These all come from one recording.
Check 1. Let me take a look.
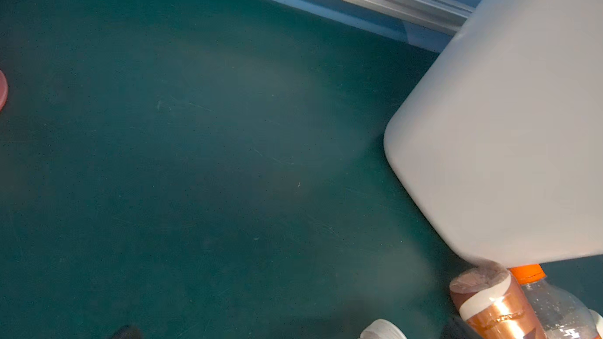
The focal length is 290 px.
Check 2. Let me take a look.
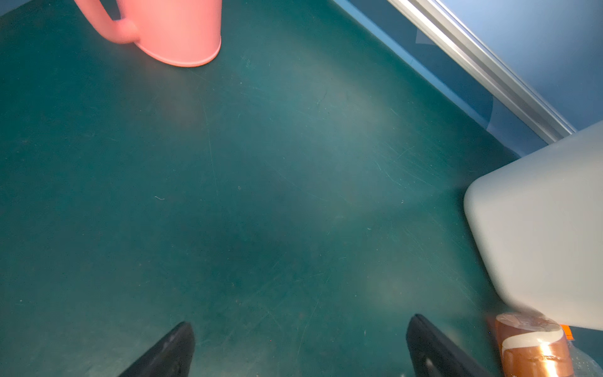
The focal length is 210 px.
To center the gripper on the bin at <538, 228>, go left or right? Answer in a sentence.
Relative to the gripper, the bin at <538, 228> is on the right.
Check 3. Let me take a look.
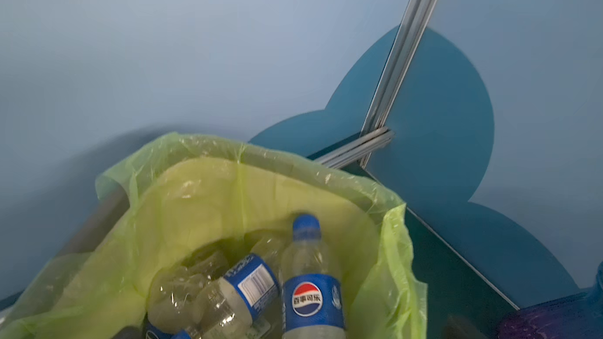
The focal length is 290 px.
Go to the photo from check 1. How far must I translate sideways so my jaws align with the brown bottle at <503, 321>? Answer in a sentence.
The TCP must translate sideways to align with the brown bottle at <503, 321>, by 18.6 cm right.
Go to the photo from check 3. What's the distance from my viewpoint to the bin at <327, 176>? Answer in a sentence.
The camera is separated from the bin at <327, 176> by 27.2 cm.
